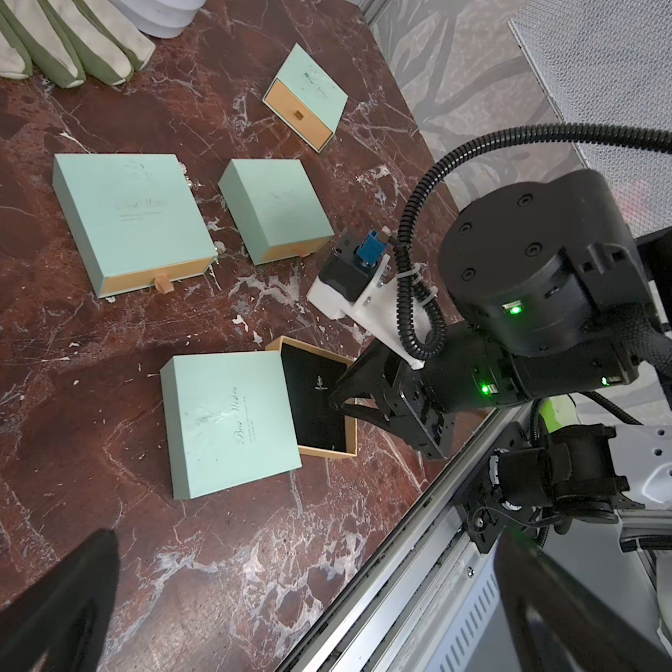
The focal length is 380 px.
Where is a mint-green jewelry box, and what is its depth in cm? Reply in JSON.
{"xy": [232, 439], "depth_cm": 27.5}
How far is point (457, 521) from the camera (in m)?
0.435
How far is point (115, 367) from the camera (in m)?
0.279
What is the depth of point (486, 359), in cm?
23.0
